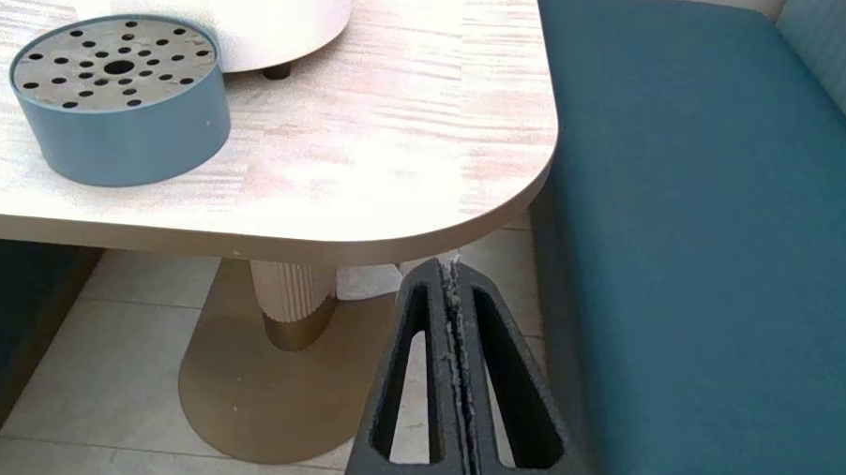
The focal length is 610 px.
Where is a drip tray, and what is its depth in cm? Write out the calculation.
Location: (120, 95)
Edge pixels: (26, 117), (223, 83)
Size in pixels = √((223 - 26)² + (117 - 83)²) = 200 px
Physical size ≈ 11.2 cm
Distance = focal length × physical size / size in pixels = 610 × 11.2 / 200 = 34.2 cm
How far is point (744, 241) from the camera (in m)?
0.80
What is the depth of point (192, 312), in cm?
124.5
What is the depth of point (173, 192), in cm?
35.9
